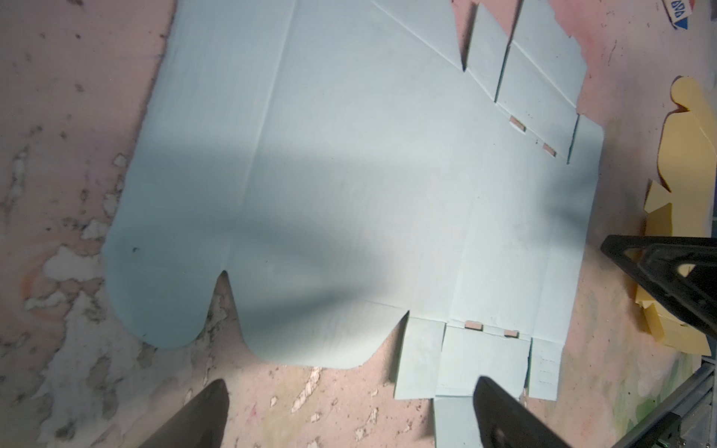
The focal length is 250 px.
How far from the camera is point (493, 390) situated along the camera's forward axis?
82 mm

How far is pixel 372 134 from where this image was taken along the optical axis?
0.140 m

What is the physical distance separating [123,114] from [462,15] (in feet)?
0.641

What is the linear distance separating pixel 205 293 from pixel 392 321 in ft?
0.333

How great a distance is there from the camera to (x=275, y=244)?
12.1cm

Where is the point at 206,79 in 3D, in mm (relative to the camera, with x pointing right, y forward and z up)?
(-60, 105, 65)

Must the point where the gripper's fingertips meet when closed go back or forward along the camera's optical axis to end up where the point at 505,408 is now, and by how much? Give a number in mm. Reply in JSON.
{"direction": "back", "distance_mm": 19}

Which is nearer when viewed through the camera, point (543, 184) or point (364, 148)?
point (364, 148)

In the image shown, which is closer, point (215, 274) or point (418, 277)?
point (215, 274)

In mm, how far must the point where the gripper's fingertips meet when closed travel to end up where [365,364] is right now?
55

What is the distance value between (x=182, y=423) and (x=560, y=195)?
29.2cm

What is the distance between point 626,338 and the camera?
0.979ft

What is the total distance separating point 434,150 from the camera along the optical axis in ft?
0.521

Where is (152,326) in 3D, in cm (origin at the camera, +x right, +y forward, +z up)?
(-8.0, 10.2, -3.1)

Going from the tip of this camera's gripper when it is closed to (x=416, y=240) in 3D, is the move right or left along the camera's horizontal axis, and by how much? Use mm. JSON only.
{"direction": "right", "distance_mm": 43}

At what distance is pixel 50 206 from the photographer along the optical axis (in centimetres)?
8.8

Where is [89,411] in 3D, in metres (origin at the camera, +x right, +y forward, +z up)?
(-0.099, 0.095, -0.059)

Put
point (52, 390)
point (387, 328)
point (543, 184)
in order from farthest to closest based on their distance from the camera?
1. point (543, 184)
2. point (387, 328)
3. point (52, 390)

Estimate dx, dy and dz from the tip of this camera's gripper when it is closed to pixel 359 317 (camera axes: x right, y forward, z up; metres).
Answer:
(0.006, 0.049, 0.012)

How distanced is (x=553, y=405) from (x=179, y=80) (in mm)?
361

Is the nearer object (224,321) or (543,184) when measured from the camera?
(224,321)

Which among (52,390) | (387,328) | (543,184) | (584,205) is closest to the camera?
(52,390)

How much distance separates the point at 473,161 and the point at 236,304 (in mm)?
170

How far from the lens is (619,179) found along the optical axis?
0.267 meters

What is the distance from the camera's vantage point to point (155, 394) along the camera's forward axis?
0.104 metres

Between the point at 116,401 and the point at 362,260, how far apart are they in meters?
0.118

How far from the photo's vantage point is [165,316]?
104 mm
